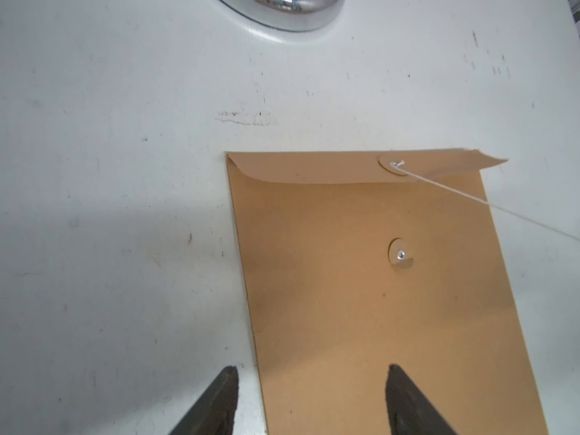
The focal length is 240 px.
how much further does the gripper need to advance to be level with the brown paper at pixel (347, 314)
That'd be 2.6 in.
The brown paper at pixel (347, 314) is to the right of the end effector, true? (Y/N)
Y.
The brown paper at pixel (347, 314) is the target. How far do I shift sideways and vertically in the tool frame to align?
Go 1.5 in right and 1.6 in down.
